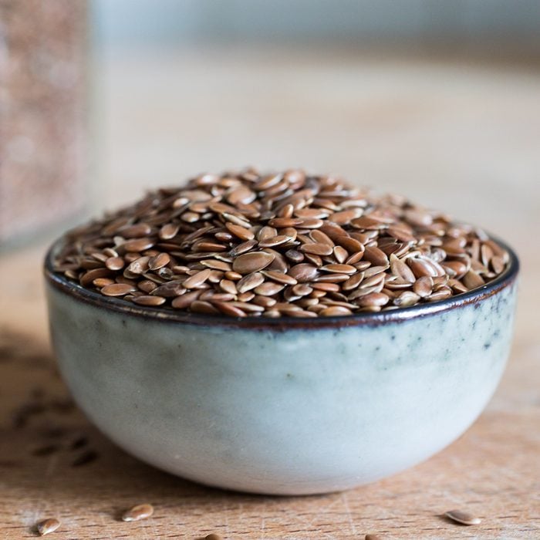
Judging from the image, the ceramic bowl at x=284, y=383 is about 0.06 metres long.
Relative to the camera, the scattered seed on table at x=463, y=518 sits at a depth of 0.19 metres.
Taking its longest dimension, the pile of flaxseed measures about 0.06 metres.
